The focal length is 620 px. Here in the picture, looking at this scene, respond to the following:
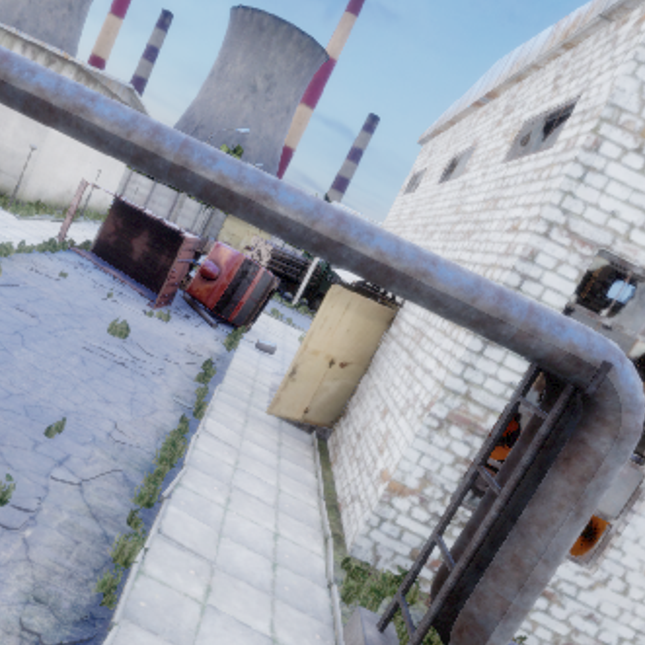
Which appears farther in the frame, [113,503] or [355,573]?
[355,573]

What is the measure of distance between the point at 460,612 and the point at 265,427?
9541mm

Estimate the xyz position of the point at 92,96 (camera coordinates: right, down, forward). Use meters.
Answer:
(-2.52, -2.47, 6.49)

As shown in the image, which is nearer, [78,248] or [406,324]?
[406,324]

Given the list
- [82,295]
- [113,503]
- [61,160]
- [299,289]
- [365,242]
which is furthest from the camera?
[299,289]

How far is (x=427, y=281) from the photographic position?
6.91 meters

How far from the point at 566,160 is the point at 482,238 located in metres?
2.67

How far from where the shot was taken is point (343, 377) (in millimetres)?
17830

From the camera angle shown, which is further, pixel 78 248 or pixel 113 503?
pixel 78 248

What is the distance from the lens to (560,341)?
708cm

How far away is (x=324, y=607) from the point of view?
9.84 metres

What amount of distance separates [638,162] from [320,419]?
393 inches

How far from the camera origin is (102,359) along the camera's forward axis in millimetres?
15213

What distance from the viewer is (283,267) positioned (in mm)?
49824

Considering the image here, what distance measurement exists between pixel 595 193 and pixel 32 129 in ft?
93.5

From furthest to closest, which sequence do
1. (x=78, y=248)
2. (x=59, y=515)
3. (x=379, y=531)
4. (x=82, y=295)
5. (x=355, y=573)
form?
(x=78, y=248) → (x=82, y=295) → (x=379, y=531) → (x=355, y=573) → (x=59, y=515)

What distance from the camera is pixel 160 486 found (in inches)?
419

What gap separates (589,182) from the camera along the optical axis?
11.3 metres

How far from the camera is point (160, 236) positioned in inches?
1040

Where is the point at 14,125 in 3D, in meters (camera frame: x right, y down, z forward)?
(-16.14, -10.35, 30.42)

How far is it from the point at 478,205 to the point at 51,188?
2751 cm

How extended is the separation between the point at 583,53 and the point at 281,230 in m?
9.82

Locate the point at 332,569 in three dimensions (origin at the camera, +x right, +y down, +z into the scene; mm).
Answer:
(96, 4227, 10808)
